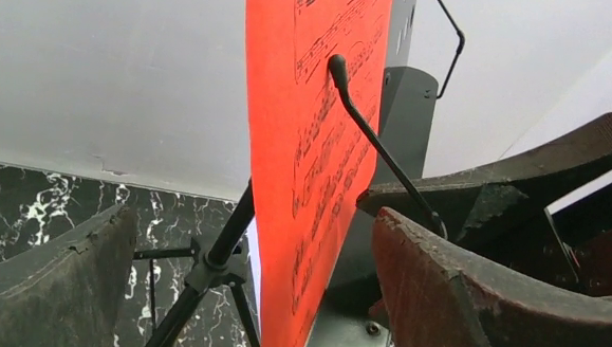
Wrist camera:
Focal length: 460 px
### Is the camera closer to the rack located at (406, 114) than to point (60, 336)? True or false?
False

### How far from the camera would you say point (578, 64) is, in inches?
36.4 inches

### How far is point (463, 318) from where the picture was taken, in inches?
3.4 inches

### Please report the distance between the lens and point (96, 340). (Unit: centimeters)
11.1 centimeters

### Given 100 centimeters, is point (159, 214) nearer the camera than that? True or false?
True

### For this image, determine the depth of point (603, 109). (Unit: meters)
0.911 meters

